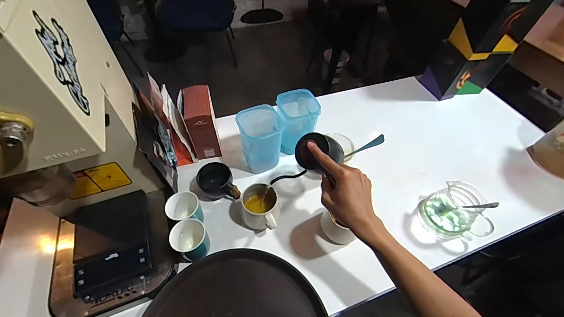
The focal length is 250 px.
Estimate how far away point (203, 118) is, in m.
0.62
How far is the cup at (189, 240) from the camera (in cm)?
52.3
